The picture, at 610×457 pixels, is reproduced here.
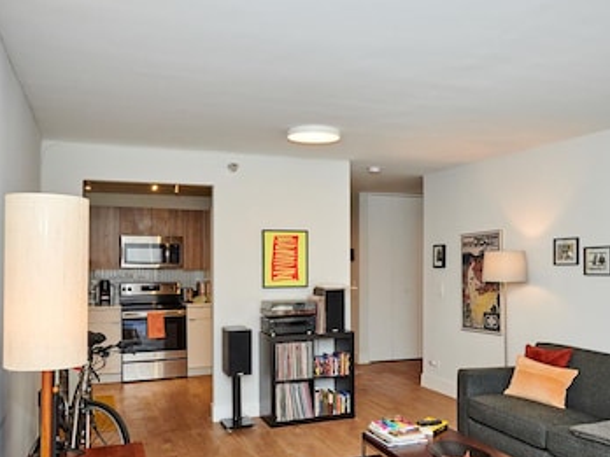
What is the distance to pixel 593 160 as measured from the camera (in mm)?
4703

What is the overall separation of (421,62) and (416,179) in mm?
4513

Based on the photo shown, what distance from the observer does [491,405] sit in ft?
13.7

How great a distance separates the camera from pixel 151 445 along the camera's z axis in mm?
4825

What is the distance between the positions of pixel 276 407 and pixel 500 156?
10.8 ft

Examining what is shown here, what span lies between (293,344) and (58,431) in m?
2.74

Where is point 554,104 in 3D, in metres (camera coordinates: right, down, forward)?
(1.67, -0.82, 3.87)

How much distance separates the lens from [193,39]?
9.49ft

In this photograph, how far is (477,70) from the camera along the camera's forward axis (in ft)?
10.6

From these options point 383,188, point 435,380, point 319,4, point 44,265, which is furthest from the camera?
point 383,188

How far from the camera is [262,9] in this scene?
8.36ft

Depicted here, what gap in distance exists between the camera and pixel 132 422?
5.57 metres

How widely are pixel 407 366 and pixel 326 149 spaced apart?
408cm

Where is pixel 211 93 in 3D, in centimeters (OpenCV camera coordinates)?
(-57, -82, 374)

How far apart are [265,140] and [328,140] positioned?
0.77 metres

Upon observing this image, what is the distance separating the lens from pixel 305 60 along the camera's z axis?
3133mm

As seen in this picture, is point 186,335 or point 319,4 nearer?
point 319,4

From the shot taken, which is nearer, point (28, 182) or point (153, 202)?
point (28, 182)

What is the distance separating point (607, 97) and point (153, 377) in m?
6.27

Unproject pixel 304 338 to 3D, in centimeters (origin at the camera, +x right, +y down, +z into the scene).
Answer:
(0, 108, 558)

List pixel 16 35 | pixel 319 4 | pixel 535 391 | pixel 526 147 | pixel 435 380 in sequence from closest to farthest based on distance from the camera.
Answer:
pixel 319 4 < pixel 16 35 < pixel 535 391 < pixel 526 147 < pixel 435 380

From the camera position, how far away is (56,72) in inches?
136

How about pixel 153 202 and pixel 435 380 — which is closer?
pixel 435 380
